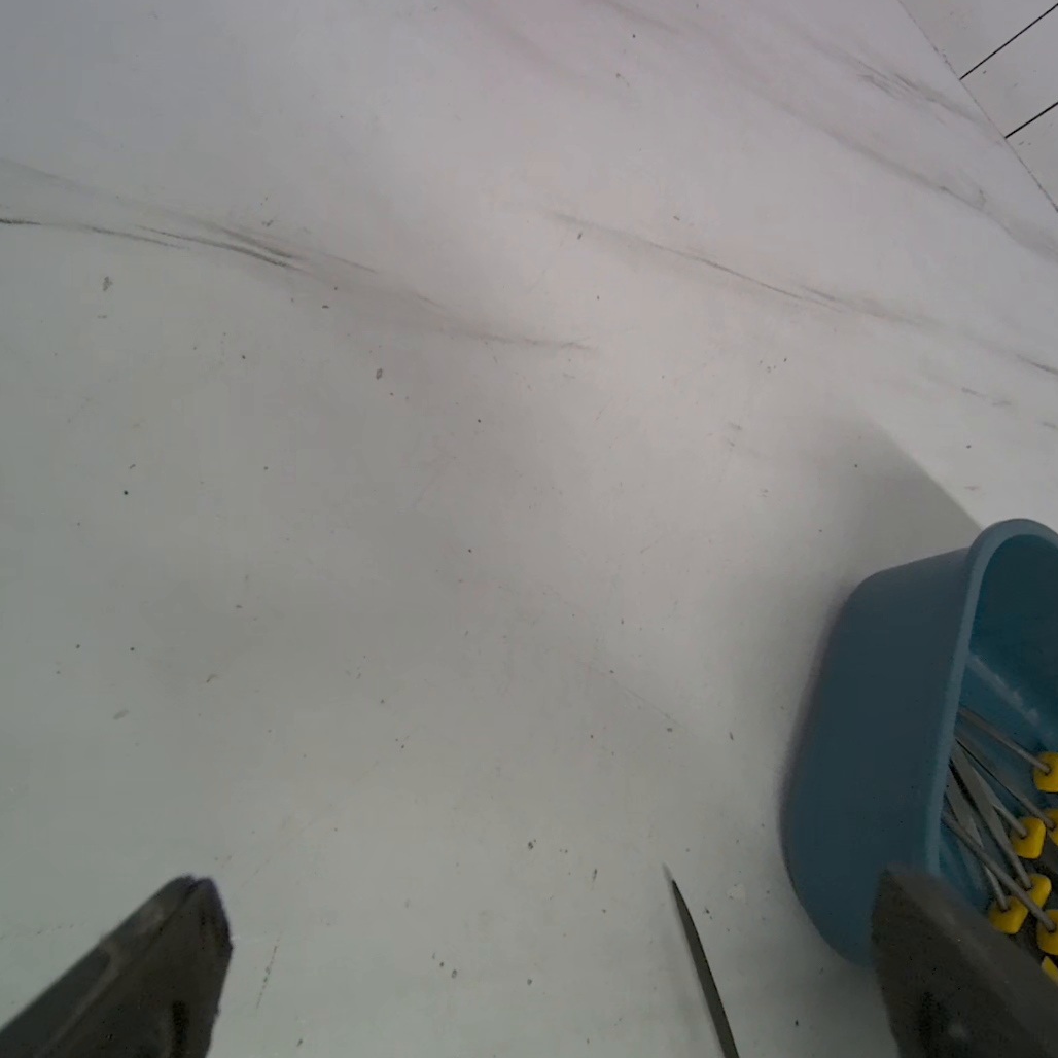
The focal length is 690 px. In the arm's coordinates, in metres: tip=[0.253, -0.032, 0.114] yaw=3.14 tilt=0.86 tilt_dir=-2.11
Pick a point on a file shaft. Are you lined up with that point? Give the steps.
File shaft: pixel (711, 991)
Where the gripper would land, going straight down: (324, 801)
Gap right in the picture ≈ 0.127 m
Gap up in the picture ≈ -0.064 m
Picture right, in the arm's axes = (cos(yaw), sin(yaw)) = (cos(3.14), sin(3.14)) = (-1.000, 0.002)
Picture up, in the arm's axes = (-sin(yaw), cos(yaw)) = (-0.002, -1.000)
Move = gap right × picture right + gap up × picture up = 0.127 × (-1.000, 0.002) + (-0.064) × (-0.002, -1.000) = (-0.127, 0.064) m
New position = tip + move = (0.253, -0.032) + (-0.127, 0.064) = (0.126, 0.032) m
Distance to move = √((-0.127)² + 0.064²) = 0.142 m
Lined up (within 0.02 m)? 0.142 ≥ 0.02, so no
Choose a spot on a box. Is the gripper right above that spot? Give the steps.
Box: pixel (886, 744)
Where the gripper would land, going straight down: (324, 801)
Gap right in the picture ≈ 0.168 m
Gap up in the picture ≈ 0.009 m
Picture right, in the arm's axes = (cos(yaw), sin(yaw)) = (cos(3.14), sin(3.14)) = (-1.000, 0.002)
Picture up, in the arm's axes = (-sin(yaw), cos(yaw)) = (-0.002, -1.000)
Move = gap right × picture right + gap up × picture up = 0.168 × (-1.000, 0.002) + 0.009 × (-0.002, -1.000) = (-0.168, -0.009) m
New position = tip + move = (0.253, -0.032) + (-0.168, -0.009) = (0.085, -0.041) m
Distance to move = √((-0.168)² + (-0.009)²) = 0.168 m
Lined up (within 0.02 m)? 0.168 ≥ 0.02, so no
